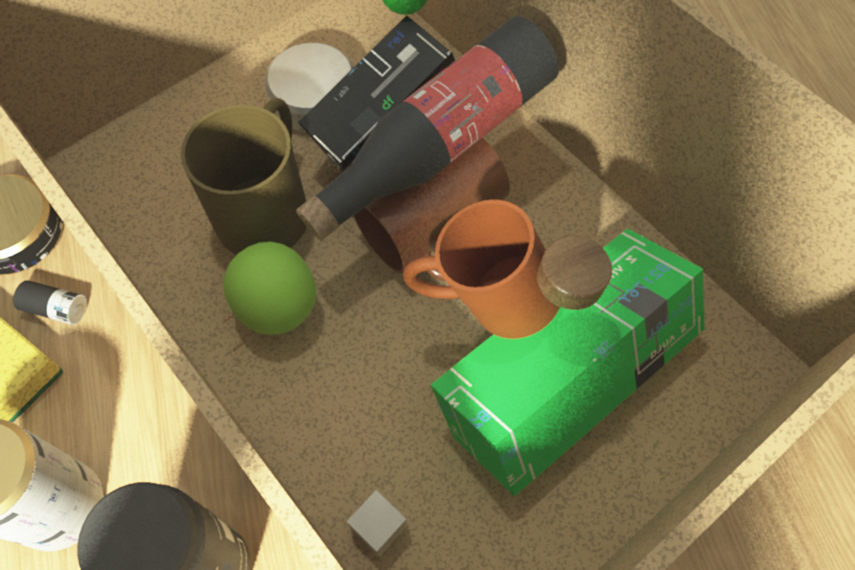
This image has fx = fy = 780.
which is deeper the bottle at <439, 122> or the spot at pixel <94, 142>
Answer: The spot at pixel <94, 142> is further away.
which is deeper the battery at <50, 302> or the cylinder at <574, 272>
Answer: The battery is further away.
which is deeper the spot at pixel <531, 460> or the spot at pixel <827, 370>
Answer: The spot at pixel <531, 460> is further away.
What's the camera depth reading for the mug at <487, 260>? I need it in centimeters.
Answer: It's 59.0 cm away.
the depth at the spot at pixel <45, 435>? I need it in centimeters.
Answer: It's 61.3 cm away.
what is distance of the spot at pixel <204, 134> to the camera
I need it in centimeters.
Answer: Looks like 62.8 cm.
